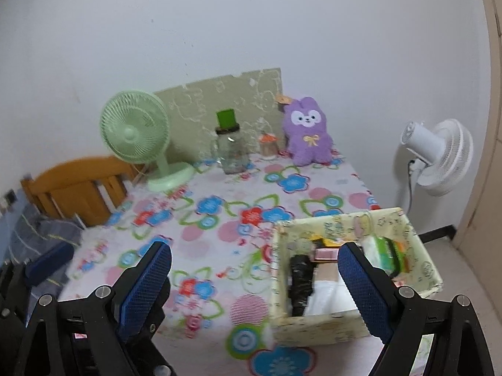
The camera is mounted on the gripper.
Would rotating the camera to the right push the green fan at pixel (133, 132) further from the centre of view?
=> yes
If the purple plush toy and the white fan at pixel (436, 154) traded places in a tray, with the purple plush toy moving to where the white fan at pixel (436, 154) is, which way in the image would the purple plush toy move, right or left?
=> right
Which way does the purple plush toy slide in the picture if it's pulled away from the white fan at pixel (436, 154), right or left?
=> left
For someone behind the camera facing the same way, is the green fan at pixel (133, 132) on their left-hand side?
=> yes
